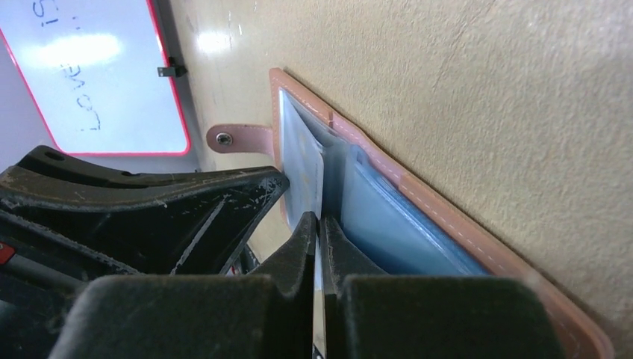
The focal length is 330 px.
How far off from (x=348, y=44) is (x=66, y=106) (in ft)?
2.07

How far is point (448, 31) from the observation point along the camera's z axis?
0.242ft

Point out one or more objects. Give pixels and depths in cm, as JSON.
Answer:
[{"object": "credit card", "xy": [302, 168], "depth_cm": 15.4}, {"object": "blue inner panels", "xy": [389, 224], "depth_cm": 10.8}]

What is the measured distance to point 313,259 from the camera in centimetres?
9.0

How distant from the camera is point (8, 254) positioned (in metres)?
0.12

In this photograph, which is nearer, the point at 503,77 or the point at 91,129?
the point at 503,77

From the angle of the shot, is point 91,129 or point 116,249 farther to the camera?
point 91,129

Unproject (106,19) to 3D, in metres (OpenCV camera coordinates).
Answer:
(-0.309, -0.235, 0.457)

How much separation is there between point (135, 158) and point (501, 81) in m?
0.73

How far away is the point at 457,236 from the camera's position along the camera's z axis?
84mm

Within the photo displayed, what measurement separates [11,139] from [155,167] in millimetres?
237

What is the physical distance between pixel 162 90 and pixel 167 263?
407 millimetres

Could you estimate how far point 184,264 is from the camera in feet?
0.54

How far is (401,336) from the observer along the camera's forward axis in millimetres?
30

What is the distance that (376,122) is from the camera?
10.7 centimetres

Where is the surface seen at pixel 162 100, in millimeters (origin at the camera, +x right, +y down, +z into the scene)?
(-246, -129, 494)

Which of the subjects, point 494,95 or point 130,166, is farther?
point 130,166

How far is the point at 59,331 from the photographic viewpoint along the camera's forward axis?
136 mm
